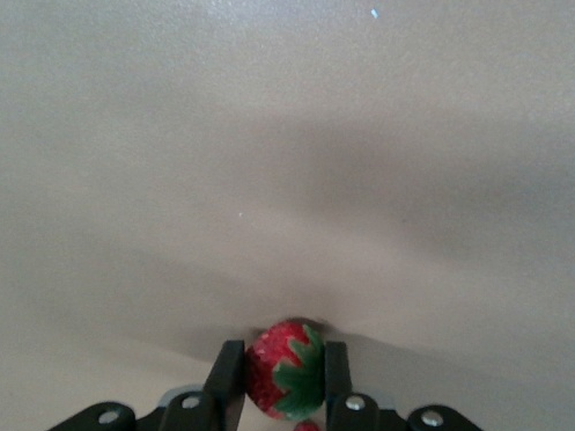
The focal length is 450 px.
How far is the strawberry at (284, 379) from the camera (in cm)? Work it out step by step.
Physical size ≈ 3.0 cm
Opposite edges: (284, 321), (284, 417)
Apparent size = 417 - 321 = 96 px
Distance = focal length · physical size / apparent size = 450 · 3.0 / 96 = 14.1 cm
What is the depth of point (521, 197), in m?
0.142
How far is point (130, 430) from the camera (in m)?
0.107
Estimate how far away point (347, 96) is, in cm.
14.0
